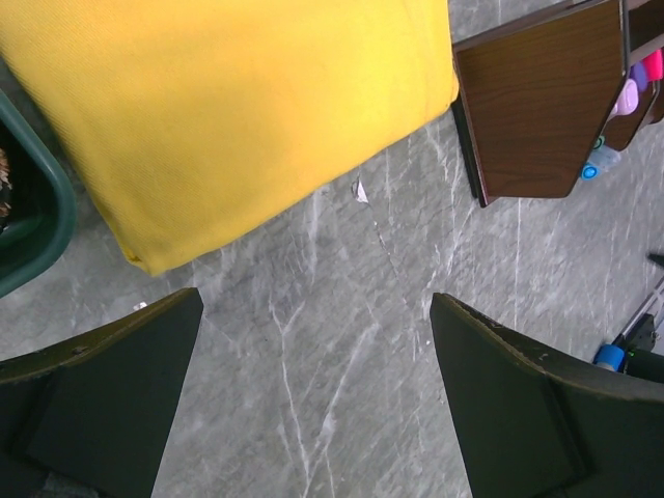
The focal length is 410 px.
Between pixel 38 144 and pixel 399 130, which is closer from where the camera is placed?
pixel 38 144

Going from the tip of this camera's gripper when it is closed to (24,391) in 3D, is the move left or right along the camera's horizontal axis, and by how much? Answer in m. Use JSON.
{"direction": "left", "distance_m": 0.044}

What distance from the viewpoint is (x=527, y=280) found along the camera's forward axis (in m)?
0.464

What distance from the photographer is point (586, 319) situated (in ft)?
1.826

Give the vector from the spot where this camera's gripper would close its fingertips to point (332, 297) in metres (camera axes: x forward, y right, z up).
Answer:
(0.170, 0.007, -0.018)

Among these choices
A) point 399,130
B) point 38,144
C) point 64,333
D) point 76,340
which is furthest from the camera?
point 399,130

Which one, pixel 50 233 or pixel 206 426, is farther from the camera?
pixel 206 426

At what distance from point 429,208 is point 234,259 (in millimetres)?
183

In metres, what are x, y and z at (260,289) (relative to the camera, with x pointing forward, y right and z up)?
(0.285, -0.049, -0.027)

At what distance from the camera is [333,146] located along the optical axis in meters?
0.268

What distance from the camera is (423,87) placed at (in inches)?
11.73

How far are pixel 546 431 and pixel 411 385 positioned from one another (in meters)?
0.329

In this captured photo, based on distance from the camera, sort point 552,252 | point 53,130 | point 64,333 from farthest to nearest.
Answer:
1. point 552,252
2. point 64,333
3. point 53,130

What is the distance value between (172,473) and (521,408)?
26.4cm

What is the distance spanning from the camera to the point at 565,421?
6.4 centimetres

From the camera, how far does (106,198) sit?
0.196 metres

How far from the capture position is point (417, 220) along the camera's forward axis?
358 millimetres

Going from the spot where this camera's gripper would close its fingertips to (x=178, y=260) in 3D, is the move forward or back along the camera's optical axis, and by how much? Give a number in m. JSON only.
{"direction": "forward", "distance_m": 0.073}

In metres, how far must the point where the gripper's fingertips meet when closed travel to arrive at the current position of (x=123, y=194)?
0.117

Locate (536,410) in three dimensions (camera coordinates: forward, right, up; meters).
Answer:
(0.073, 0.037, -0.029)

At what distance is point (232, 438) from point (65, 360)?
236 millimetres

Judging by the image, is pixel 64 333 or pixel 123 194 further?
pixel 64 333

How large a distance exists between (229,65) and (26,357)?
0.613 ft

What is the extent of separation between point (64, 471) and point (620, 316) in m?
0.737

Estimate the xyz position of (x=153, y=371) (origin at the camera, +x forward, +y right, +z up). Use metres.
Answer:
(0.111, -0.049, -0.033)

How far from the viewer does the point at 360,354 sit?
13.48 inches

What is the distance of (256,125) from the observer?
9.28 inches
